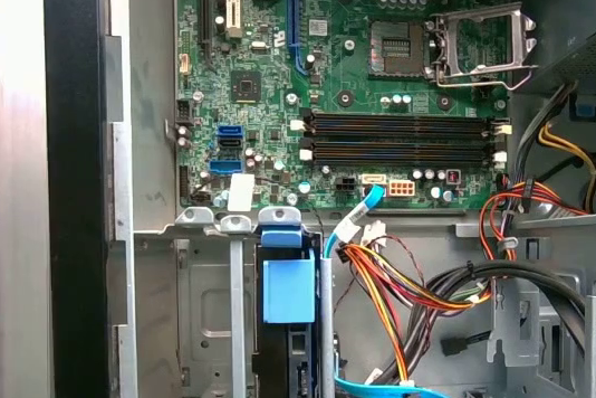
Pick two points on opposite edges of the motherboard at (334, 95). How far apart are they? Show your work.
True size ~ 24.6 cm
Edges: (178, 95), (507, 95)
Size in the image = 507 - 178 = 329 px
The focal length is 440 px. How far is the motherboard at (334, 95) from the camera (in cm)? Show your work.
Distance = focal length * true size / size in the image = 440 * 24.6 / 329 = 32.9 cm
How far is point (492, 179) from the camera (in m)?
0.341
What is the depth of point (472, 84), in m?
0.327
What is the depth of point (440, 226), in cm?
35.0
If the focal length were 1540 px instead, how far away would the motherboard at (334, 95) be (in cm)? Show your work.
Distance = focal length * true size / size in the image = 1540 * 24.6 / 329 = 115.1 cm
